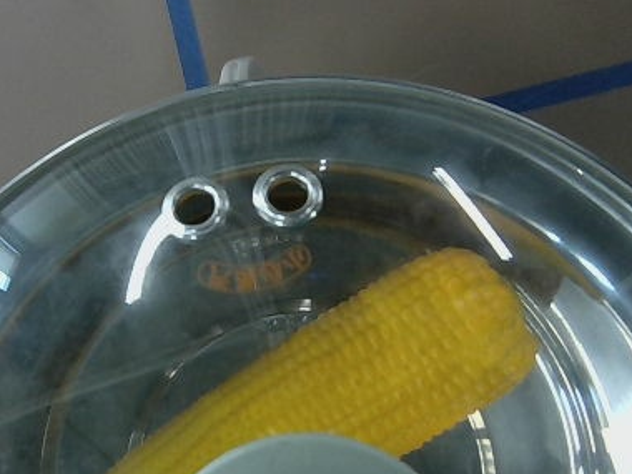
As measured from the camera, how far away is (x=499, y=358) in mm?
234

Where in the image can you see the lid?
(122,300)

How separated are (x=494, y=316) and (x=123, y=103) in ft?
0.619

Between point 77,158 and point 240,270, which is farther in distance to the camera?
point 240,270

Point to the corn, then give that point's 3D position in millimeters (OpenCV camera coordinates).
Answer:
(371, 350), at (17, 34, 233)

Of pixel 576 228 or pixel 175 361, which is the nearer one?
pixel 576 228

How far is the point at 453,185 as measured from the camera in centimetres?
22.0

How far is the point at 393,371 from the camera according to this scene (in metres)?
0.230

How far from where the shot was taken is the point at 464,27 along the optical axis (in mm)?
337

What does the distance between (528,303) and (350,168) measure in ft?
0.229

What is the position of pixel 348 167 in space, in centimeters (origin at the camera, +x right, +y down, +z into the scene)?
(0.9, -2.0, 22.2)

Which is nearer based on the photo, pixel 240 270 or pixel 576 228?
pixel 576 228

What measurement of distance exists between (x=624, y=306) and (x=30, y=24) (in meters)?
0.268

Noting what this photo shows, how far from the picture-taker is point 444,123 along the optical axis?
0.207 metres

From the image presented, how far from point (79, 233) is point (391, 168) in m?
0.091

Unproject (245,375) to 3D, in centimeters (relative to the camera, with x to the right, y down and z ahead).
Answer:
(-2.3, 4.5, 24.6)

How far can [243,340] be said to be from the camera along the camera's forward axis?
10.81 inches

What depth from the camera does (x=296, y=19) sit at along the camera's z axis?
1.105 feet

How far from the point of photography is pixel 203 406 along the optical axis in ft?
0.805
